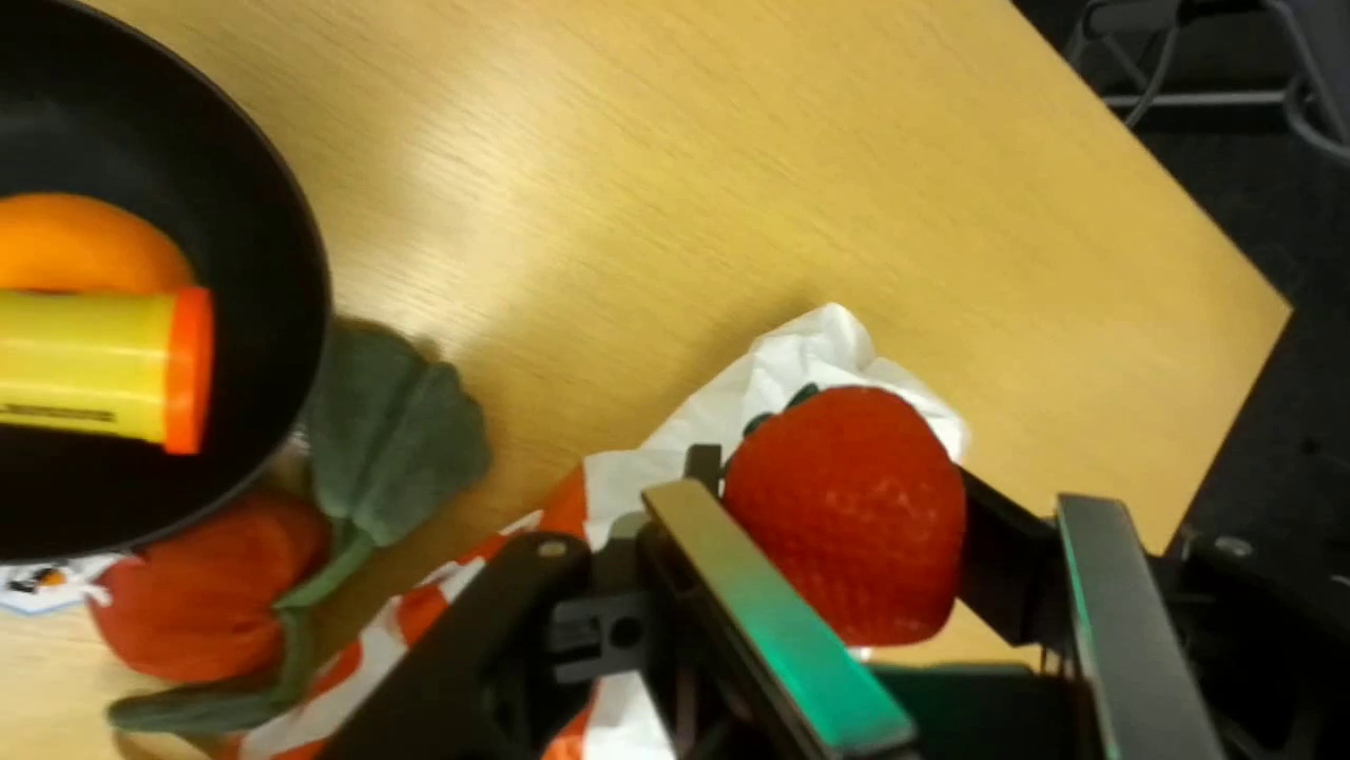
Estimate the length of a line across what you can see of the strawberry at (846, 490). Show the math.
Physical span ~ 4.5 cm
Edge pixels: (780, 413), (950, 609)
Apparent span = sqrt((950 - 780)**2 + (609 - 413)**2) = 259 px
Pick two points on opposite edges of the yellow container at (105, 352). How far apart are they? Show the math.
Physical span ~ 4.1 cm
Edge pixels: (106, 293), (106, 434)
Apparent span = 434 - 293 = 141 px
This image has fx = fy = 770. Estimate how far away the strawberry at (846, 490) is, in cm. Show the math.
Depth = focal length * physical span / apparent span = 770 * 4.5 / 259 = 13.4 cm
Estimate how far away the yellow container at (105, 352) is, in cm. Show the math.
Depth = focal length * physical span / apparent span = 770 * 4.1 / 141 = 22.4 cm
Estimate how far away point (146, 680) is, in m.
0.335
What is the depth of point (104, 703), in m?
0.332
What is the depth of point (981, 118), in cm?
45.0
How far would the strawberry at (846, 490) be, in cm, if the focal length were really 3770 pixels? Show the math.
Depth = focal length * physical span / apparent span = 3770 * 4.5 / 259 = 65.5 cm
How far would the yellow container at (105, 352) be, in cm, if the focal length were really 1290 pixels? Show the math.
Depth = focal length * physical span / apparent span = 1290 * 4.1 / 141 = 37.5 cm
